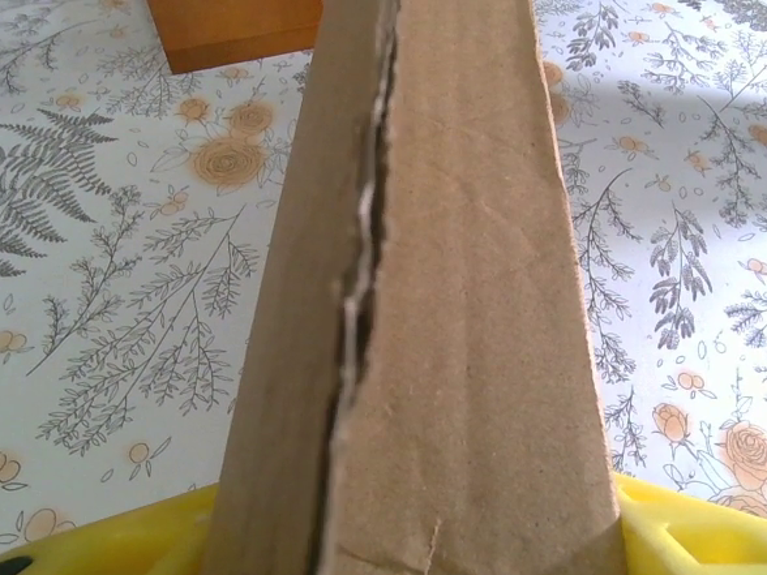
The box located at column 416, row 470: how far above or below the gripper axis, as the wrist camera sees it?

2.2 centimeters up relative to the gripper axis.

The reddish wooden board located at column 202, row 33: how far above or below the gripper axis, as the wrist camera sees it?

9.5 centimeters up relative to the gripper axis.

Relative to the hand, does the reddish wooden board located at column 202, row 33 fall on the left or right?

Pretty sure it's left.

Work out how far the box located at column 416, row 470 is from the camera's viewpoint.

Roughly 6.9 centimeters.

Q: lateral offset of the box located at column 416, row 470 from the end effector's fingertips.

Around 0.1 centimeters to the left.

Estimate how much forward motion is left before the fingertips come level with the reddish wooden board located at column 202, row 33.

33.2 centimeters along the approach axis.

